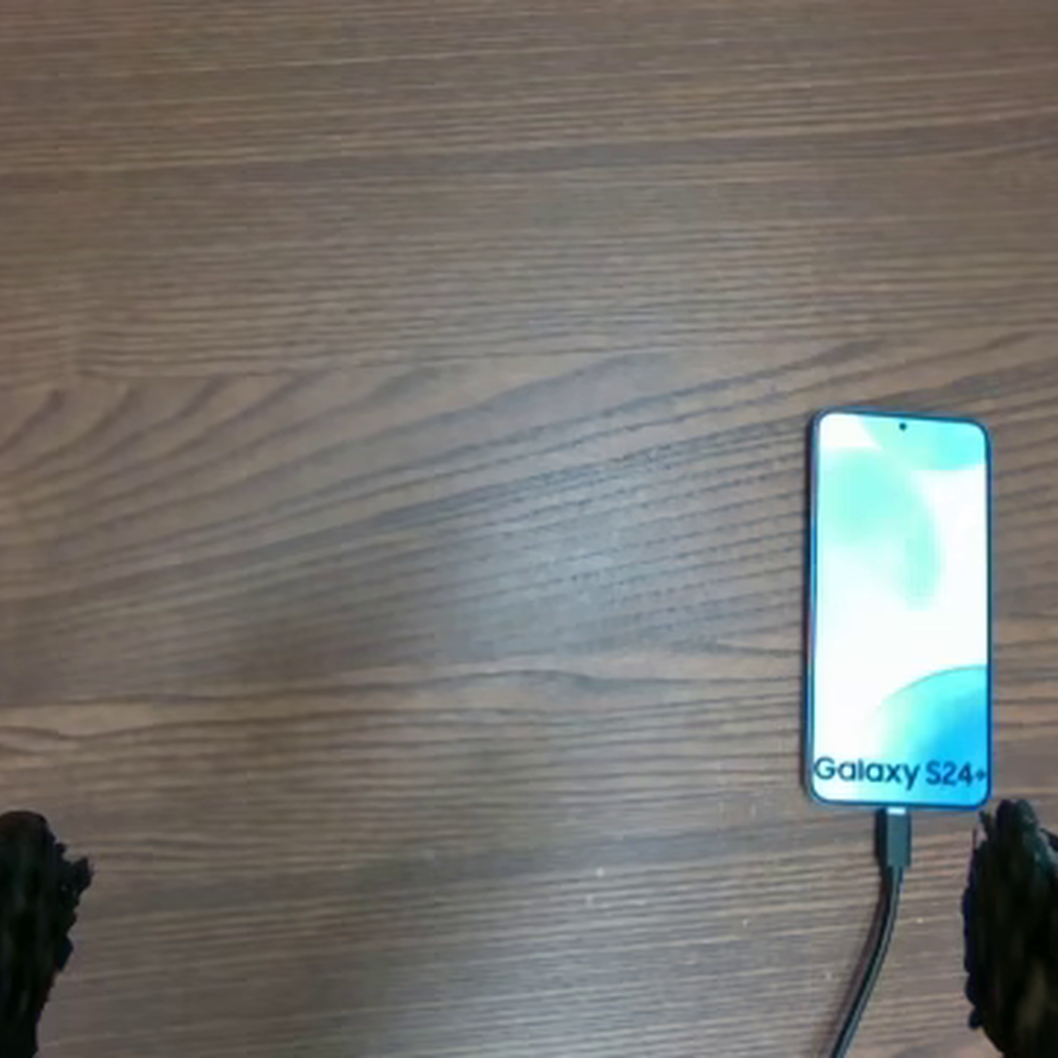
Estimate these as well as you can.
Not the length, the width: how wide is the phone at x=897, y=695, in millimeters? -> 75 millimeters
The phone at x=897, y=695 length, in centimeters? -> 15.7 centimeters
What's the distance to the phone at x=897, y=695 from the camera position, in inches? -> 14.9 inches
